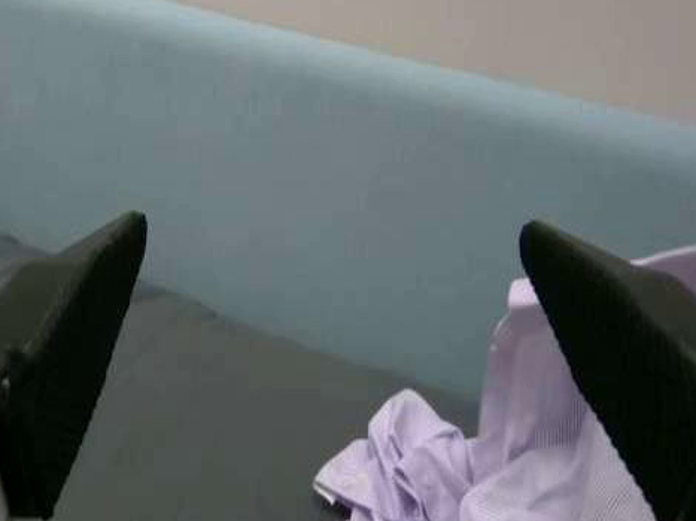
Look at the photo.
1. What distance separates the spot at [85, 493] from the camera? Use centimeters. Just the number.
45.0
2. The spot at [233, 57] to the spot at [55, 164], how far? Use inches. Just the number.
15.1
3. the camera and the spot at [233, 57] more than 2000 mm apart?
no
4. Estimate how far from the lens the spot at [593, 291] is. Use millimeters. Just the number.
109
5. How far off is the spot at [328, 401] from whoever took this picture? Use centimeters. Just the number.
67.6
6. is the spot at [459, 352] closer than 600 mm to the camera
no
